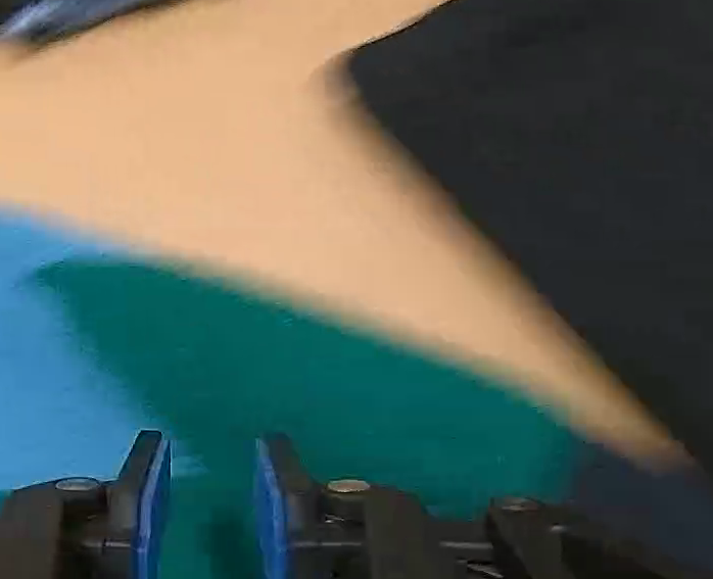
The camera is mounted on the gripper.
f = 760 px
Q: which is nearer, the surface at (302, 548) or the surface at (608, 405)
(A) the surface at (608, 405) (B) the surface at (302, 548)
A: (B)
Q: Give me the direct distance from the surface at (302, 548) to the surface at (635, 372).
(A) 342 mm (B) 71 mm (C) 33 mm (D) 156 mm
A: (D)
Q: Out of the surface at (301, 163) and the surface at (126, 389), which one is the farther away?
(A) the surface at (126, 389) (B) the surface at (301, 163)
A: (B)
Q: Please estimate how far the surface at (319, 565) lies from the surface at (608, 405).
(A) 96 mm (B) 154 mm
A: (B)
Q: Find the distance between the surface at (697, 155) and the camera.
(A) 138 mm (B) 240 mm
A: (B)
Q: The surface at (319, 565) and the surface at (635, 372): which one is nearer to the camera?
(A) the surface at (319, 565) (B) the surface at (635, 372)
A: (A)
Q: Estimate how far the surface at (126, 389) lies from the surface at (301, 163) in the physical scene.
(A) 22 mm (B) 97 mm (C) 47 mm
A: (B)
